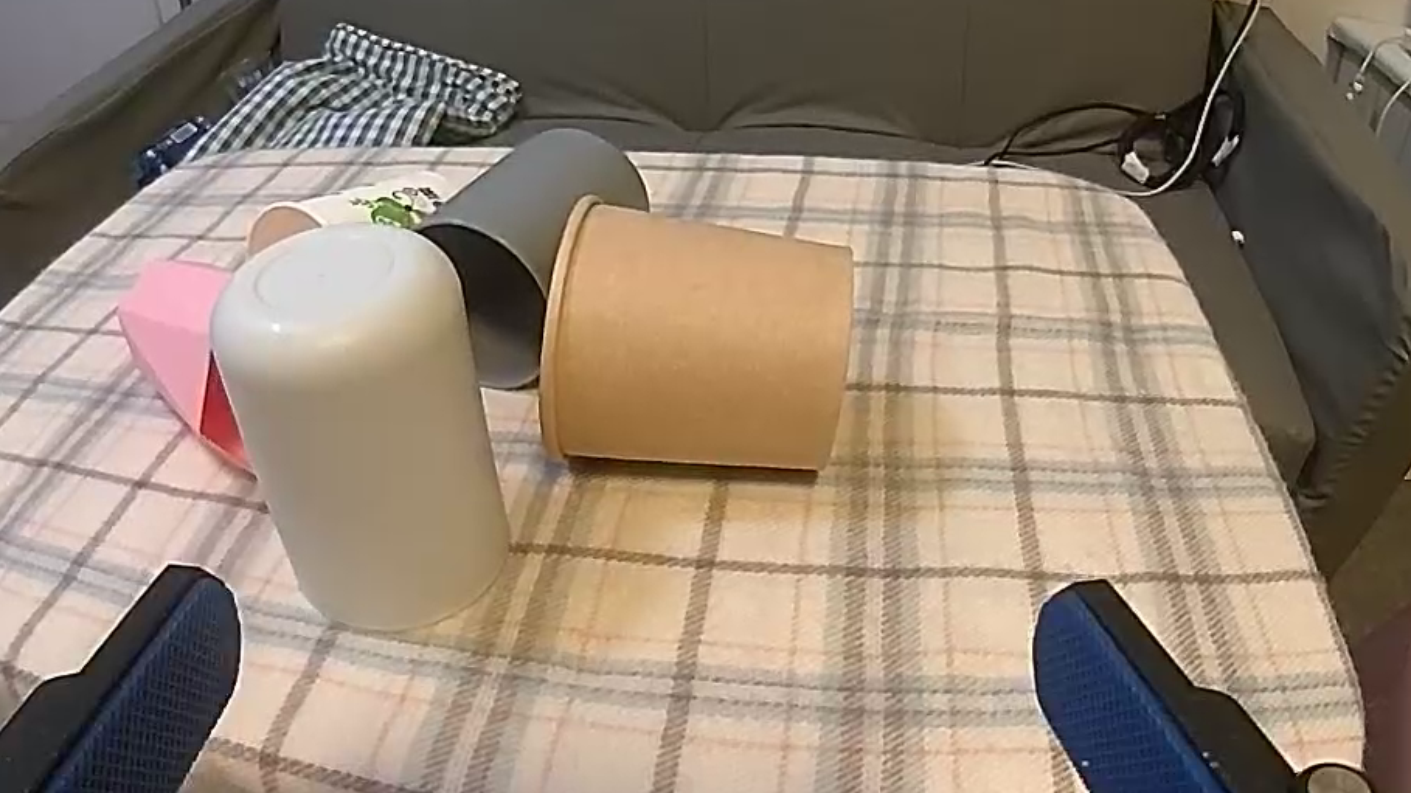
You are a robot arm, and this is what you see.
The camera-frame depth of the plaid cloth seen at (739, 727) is 9.0 inches.
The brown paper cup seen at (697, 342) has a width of 3.4 inches.
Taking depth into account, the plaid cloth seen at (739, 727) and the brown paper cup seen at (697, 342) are 4.2 inches apart.
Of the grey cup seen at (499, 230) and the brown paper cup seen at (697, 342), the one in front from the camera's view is the brown paper cup.
